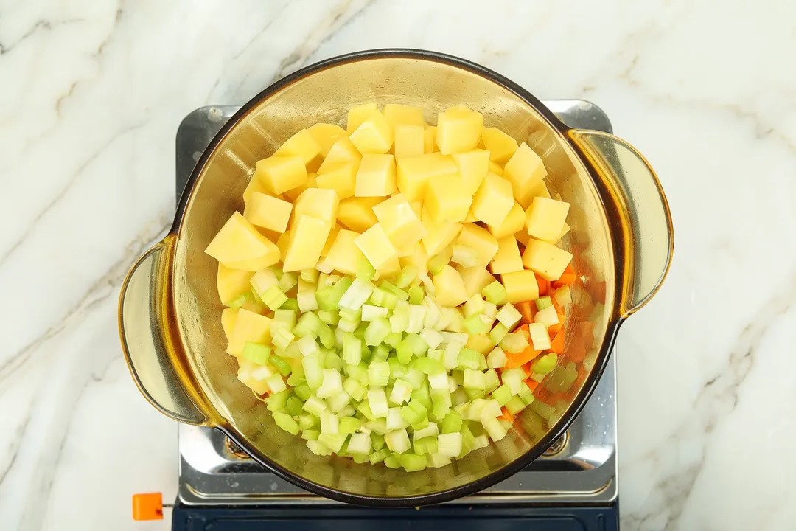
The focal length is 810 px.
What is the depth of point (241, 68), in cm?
55.5
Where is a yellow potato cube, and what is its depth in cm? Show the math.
Position in the image: (241, 243)
Endpoints: (212, 239), (278, 250)
Span in the image = √((278 − 212)² + (250 − 239)²) = 67 px
Actual span ≈ 3.7 cm
Distance = focal length × actual span ÷ span in the image = 810 × 3.7 ÷ 67 = 44.7 cm
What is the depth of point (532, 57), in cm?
55.4
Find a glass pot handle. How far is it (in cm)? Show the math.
Position in the image: (152, 337)
Endpoints: (139, 259), (169, 417)
Span in the image = √((169 − 139)² + (417 − 259)²) = 161 px
Actual span ≈ 8.5 cm
Distance = focal length × actual span ÷ span in the image = 810 × 8.5 ÷ 161 = 42.8 cm
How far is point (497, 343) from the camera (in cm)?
46.0
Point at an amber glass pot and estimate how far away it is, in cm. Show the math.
Position in the image: (326, 94)
Endpoints: (122, 337), (664, 201)
Span in the image = √((664 − 122)² + (337 − 201)²) = 559 px
Actual span ≈ 30.9 cm
Distance = focal length × actual span ÷ span in the image = 810 × 30.9 ÷ 559 = 44.8 cm
